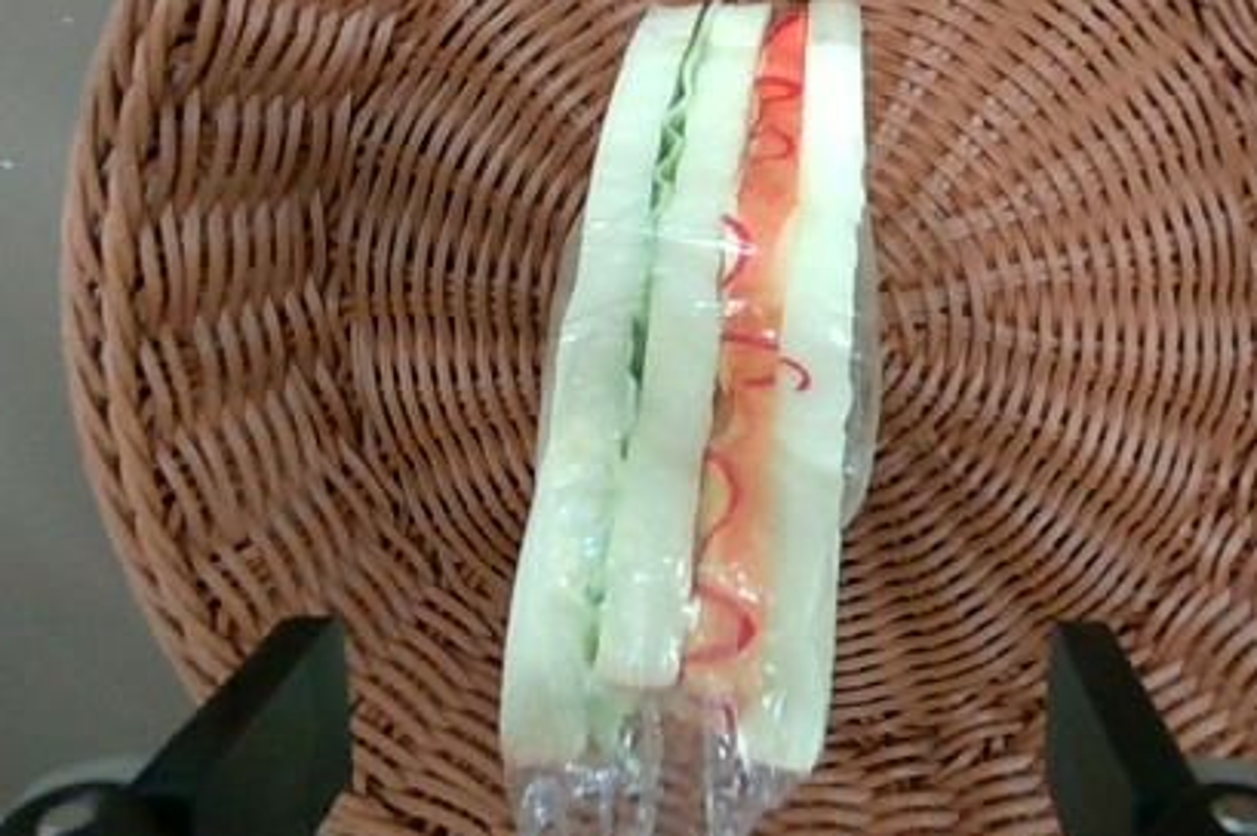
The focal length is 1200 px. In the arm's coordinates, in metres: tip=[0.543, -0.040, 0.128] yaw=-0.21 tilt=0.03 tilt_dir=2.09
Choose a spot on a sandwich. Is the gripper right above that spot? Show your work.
Sandwich: pixel (693, 428)
Going straight down, the gripper lands at: (712, 610)
Gap right in the picture ~ -0.004 m
Gap up in the picture ~ 0.022 m
Picture right, in the arm's axes = (cos(yaw), sin(yaw)) = (cos(-0.21), sin(-0.21)) = (0.978, -0.208)
Picture up, in the arm's axes = (-sin(yaw), cos(yaw)) = (0.208, 0.978)
Move = gap right * picture right + gap up * picture up = -0.004 * (0.978, -0.208) + 0.022 * (0.208, 0.978) = (0.001, 0.022) m
New position = tip + move = (0.543, -0.040) + (0.001, 0.022) = (0.544, -0.018) m
Length of the move = sqrt(0.001**2 + 0.022**2) = 0.022 m
Lined up (within 0.02 m)? 0.022 >= 0.02, so no
